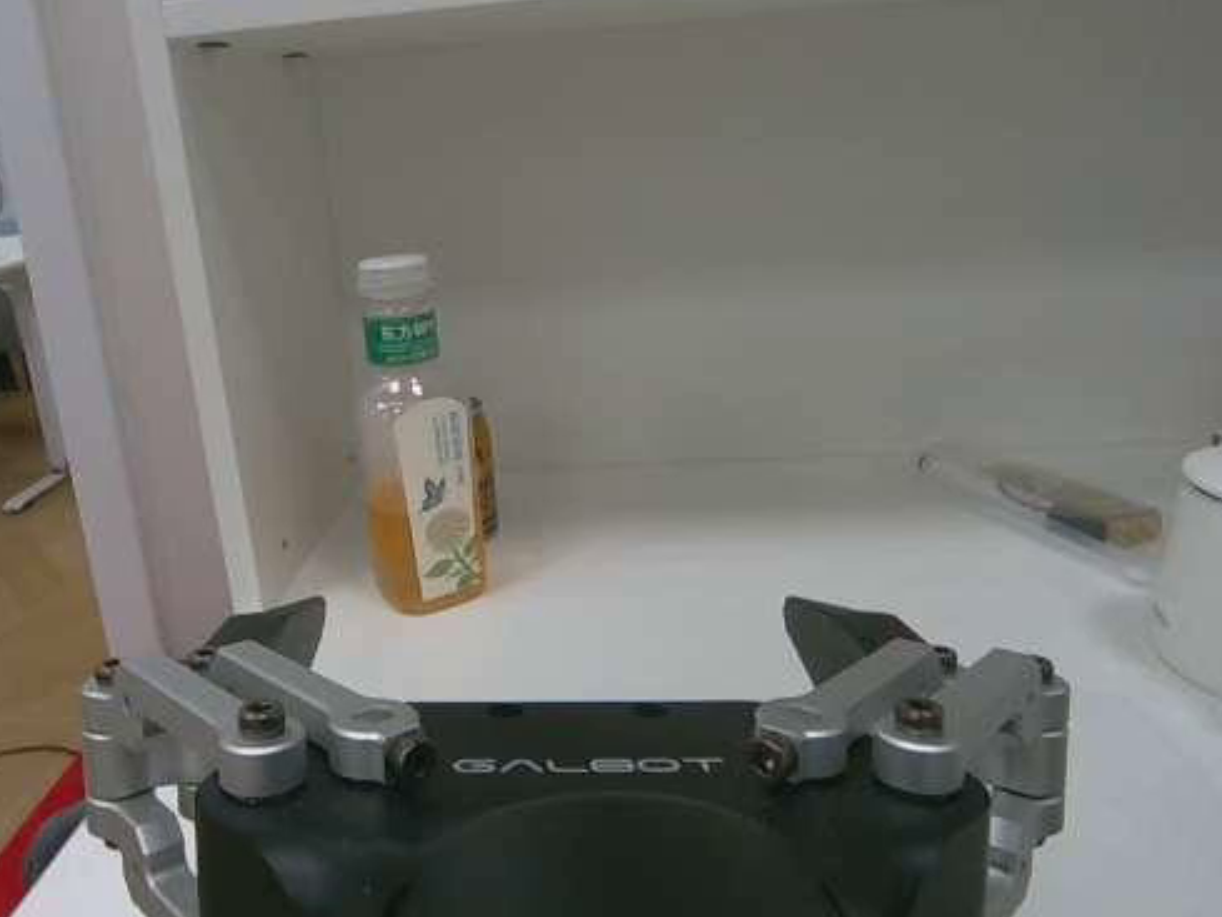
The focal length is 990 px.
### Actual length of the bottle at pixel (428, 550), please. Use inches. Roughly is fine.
8 in.

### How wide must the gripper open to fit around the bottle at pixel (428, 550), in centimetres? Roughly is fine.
6 cm.

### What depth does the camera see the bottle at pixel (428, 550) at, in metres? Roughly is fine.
0.56 m.

